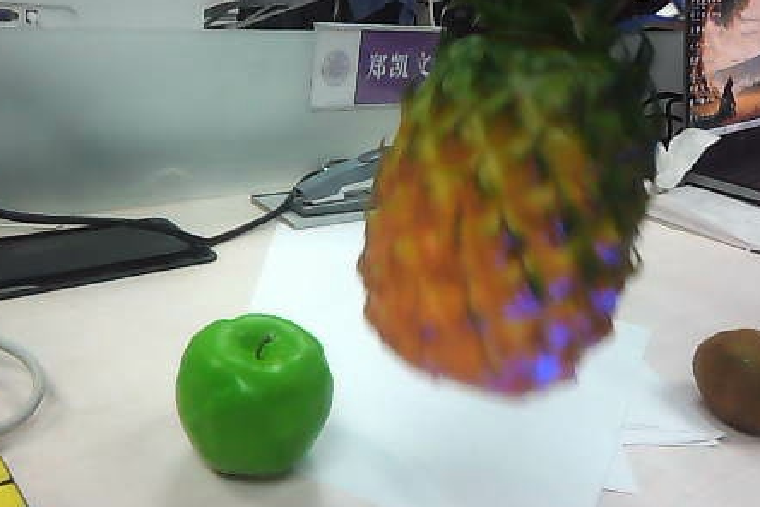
If fog creeps into the image from the bottom edge, which of the pineapple or the apple is swallowed first?
=> The apple.
To swap the pineapple and the apple, which way should someone at the camera slide the apple, right or left?
=> Right.
A person facing toward the camera: which side of the pineapple is the apple on for them, left or right?
=> Right.
